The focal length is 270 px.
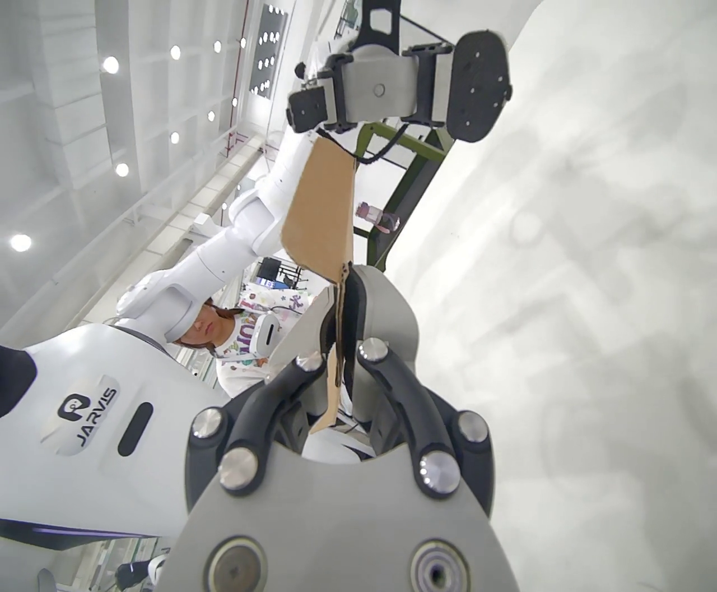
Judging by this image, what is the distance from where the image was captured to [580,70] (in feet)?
0.930

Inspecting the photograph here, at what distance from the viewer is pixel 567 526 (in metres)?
0.188

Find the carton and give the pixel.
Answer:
(318,214)

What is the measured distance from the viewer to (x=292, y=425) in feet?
0.250

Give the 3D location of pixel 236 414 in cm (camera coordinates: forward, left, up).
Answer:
(7.1, 3.2, -3.6)

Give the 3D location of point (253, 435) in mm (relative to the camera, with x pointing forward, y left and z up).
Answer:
(63, 24, -37)

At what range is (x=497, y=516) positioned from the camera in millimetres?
249

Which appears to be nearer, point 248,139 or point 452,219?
point 452,219

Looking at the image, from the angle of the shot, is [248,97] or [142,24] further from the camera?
[248,97]

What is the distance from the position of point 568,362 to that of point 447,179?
1.356 feet

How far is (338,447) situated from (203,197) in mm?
7044

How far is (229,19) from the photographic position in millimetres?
5589

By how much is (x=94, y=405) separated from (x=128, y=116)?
6116mm

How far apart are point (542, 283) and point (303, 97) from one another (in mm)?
285

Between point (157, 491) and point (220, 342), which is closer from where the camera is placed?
point (157, 491)

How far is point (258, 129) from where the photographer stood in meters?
7.299

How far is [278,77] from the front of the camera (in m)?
6.444

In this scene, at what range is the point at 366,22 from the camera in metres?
0.219
